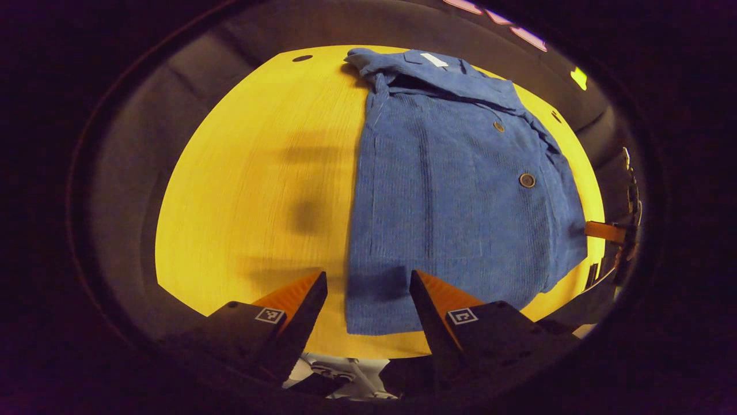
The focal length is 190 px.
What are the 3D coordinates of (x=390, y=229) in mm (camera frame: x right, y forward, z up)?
(18, 156, -15)

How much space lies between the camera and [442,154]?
176mm

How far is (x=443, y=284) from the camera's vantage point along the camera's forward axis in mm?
114

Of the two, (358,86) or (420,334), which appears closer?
(420,334)

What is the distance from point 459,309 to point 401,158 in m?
0.155

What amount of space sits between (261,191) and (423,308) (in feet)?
0.608

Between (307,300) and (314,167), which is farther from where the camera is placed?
(314,167)

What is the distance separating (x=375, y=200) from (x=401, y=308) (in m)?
0.112

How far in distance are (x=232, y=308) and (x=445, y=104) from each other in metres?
0.325

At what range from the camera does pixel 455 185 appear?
168 millimetres

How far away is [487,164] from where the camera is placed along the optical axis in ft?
0.581

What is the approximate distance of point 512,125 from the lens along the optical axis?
20.0 cm

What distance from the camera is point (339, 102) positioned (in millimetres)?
199

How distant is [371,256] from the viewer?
0.150m

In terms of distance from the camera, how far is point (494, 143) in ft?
0.609

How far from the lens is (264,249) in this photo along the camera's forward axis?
5.91 inches

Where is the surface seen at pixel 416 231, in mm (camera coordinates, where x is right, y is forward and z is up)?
(42, 156, -18)

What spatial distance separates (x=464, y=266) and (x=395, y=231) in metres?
0.077

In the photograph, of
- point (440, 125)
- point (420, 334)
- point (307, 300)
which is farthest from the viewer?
point (440, 125)

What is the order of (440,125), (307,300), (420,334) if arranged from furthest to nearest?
(440,125), (420,334), (307,300)

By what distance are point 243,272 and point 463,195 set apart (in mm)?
237

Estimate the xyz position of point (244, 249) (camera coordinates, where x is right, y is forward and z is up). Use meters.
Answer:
(-0.122, 0.148, -0.040)

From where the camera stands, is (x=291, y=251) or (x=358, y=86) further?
(x=358, y=86)
